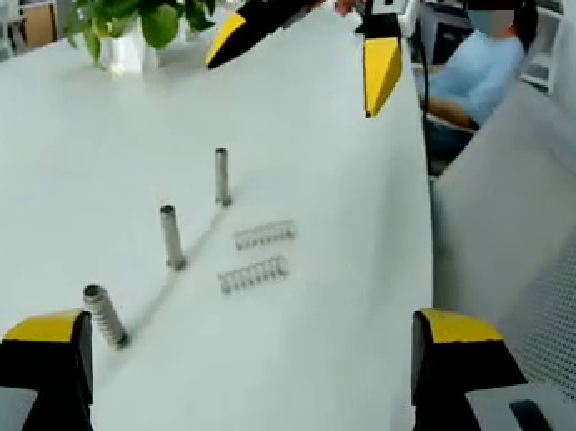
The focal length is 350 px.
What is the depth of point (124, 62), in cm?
69.7
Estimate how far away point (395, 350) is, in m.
0.204
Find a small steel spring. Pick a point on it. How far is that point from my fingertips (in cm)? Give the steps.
Where the fingertips would meet: pixel (252, 331), depth ≈ 11.6 cm
Small steel spring: pixel (268, 270), depth ≈ 27.1 cm
Forward = object depth - fingertip depth = 27.1 - 11.6 = 15.5 cm
Right of the fingertips ≈ 1.7 cm
Down from the fingertips ≈ 2.4 cm
Distance = √(forward² + right² + down²) = √(15.5² + 1.7² + 2.4²) = 15.8 cm
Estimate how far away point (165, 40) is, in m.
0.636
